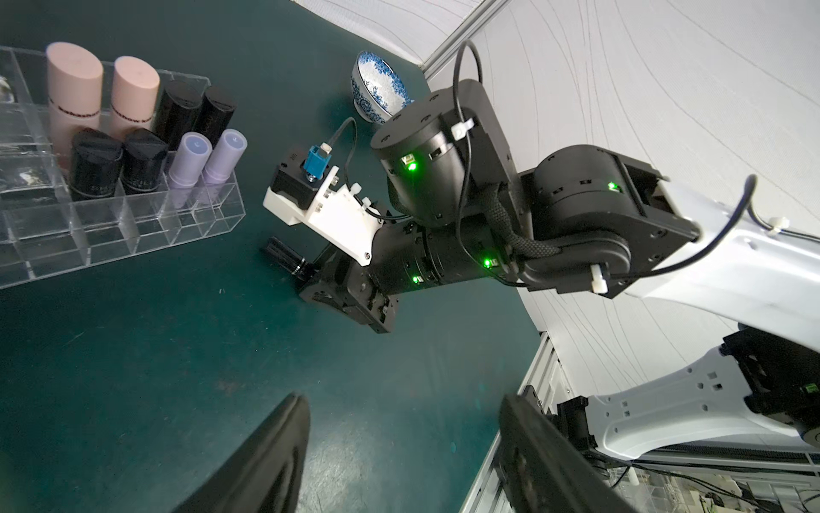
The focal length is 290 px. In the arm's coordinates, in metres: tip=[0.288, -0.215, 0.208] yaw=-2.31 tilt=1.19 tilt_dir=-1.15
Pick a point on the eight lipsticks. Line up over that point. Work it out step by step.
Eight lipsticks: at (143, 155)
Going straight down, the gripper lands at: (220, 426)
Error right in the image ≈ -0.103 m
Error up in the image ≈ 0.127 m
Image right, in the arm's axes = (cos(yaw), sin(yaw)) = (cos(-2.31), sin(-2.31)) = (-0.674, -0.739)
Image up, in the arm's axes = (-sin(yaw), cos(yaw)) = (0.739, -0.674)
Move = error right × image right + error up × image up = -0.103 × (-0.674, -0.739) + 0.127 × (0.739, -0.674) = (0.163, -0.009) m
Goal = tip + move = (0.288, -0.215) + (0.163, -0.009) = (0.451, -0.224) m
Distance to move = √(0.163² + (-0.009)²) = 0.163 m
Lined up before moving (within 0.02 m)? 0.163 ≥ 0.02, so no
